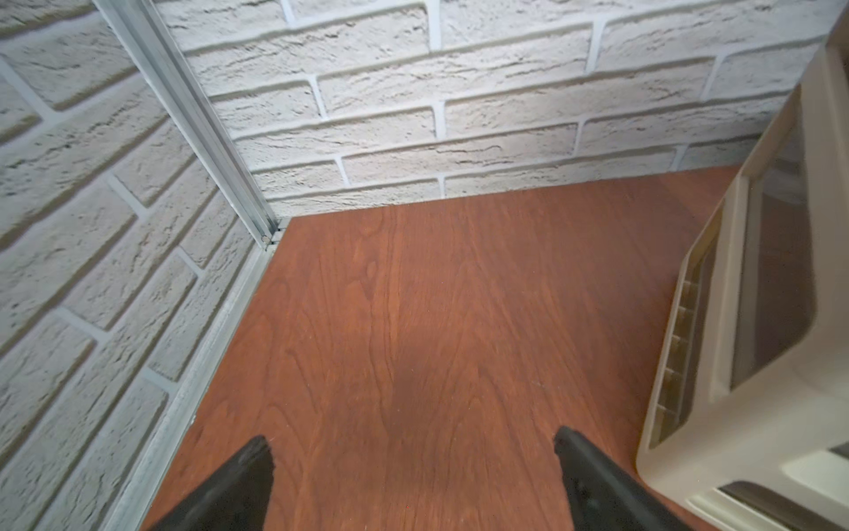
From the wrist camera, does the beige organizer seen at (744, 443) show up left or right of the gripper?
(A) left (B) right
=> B
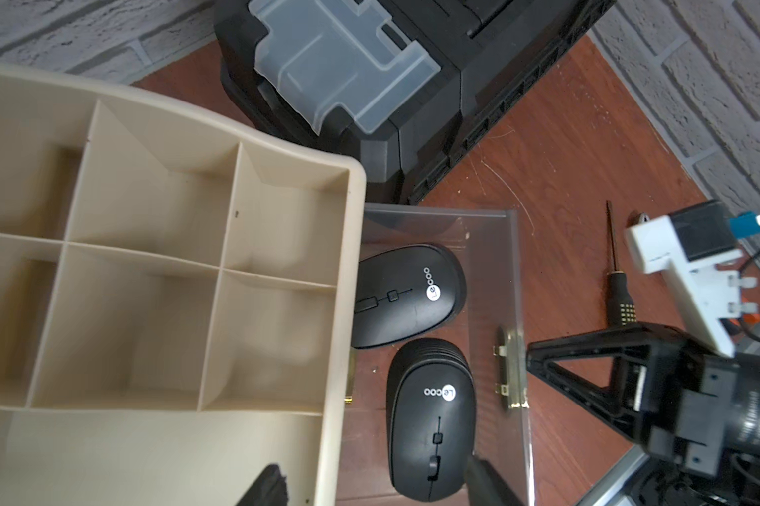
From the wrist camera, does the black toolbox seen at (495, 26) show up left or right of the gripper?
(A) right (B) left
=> A
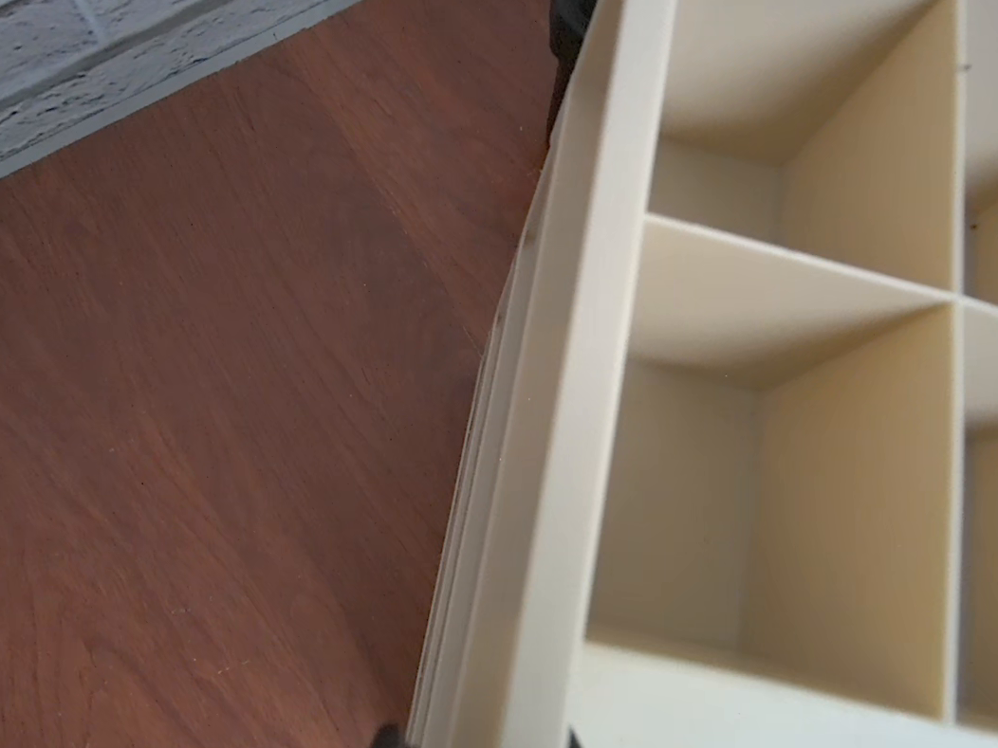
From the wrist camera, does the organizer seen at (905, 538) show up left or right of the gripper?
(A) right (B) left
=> A
